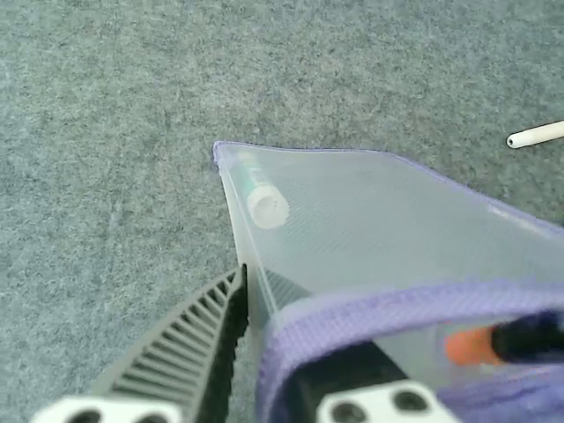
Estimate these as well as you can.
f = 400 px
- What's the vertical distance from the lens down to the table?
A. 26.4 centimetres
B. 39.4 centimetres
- A.
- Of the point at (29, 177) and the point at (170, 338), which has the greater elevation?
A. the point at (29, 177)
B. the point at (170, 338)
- B.
